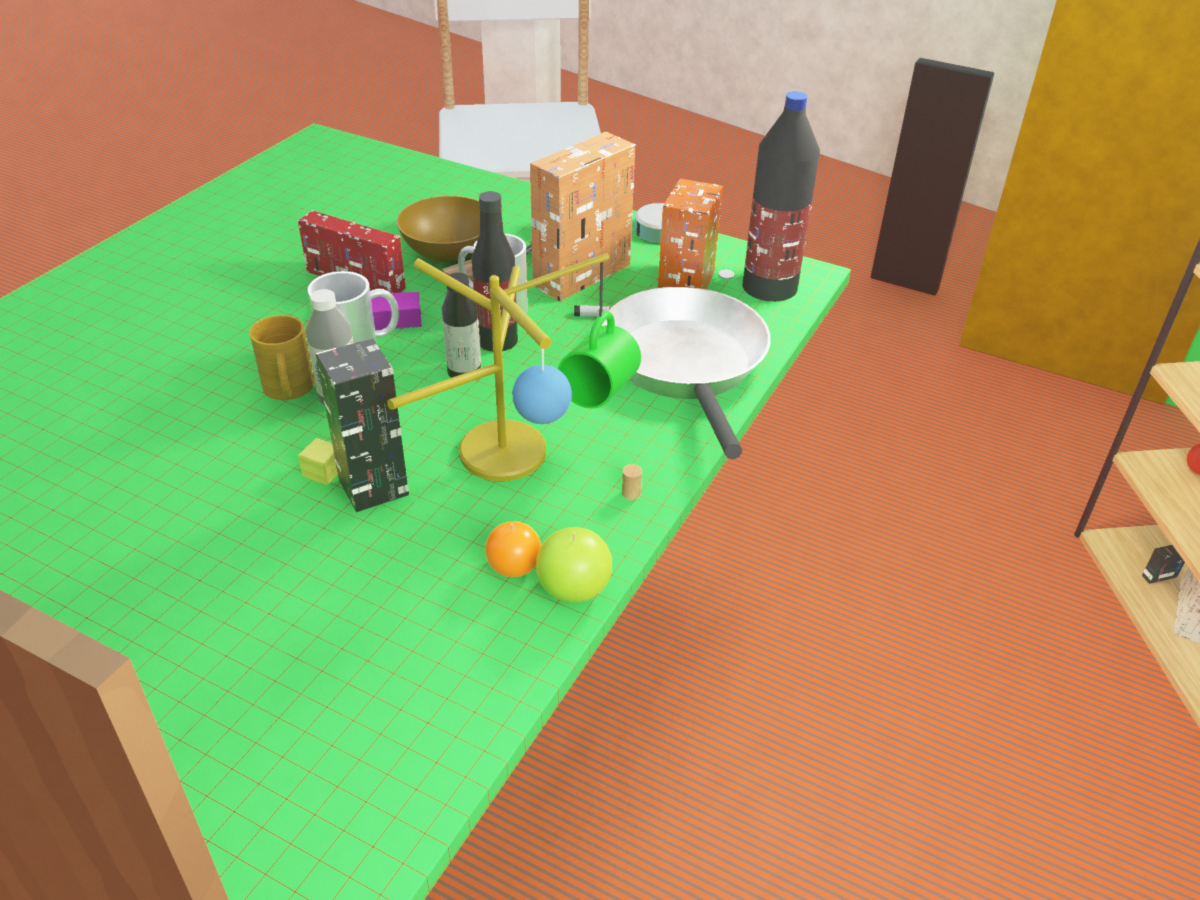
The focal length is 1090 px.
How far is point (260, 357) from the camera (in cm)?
144.0
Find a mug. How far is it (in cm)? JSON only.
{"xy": [284, 359], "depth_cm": 142.1}
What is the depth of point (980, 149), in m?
3.574
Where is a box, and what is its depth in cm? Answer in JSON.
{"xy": [352, 251], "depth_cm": 165.1}
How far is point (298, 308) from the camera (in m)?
1.650
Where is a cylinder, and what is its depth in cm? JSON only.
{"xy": [631, 482], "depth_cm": 132.3}
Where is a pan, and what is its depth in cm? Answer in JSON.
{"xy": [694, 347], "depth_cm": 158.4}
